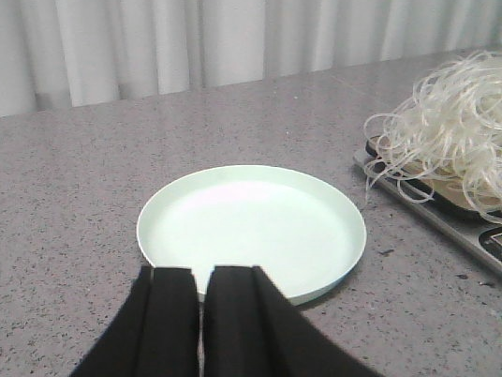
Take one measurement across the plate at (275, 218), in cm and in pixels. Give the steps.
Physical size: about 17.8 cm
Edges: (137, 227), (365, 239)
Size in the image = sqrt((365 - 137)^2 + (239 - 227)^2) = 228 px
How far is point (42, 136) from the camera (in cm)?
58.7
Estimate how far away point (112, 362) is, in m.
0.077
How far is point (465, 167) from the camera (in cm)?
35.9
